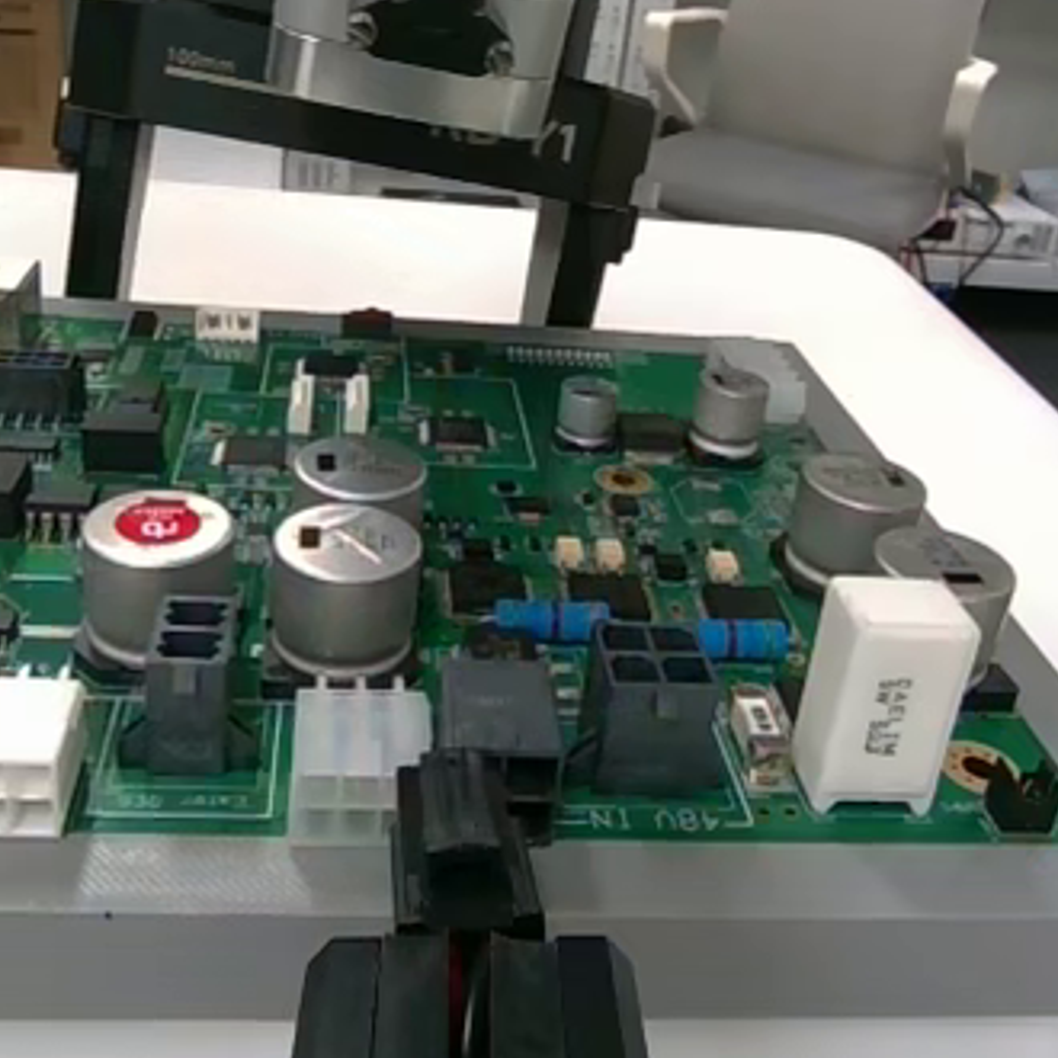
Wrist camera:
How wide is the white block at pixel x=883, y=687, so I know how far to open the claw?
1.6cm
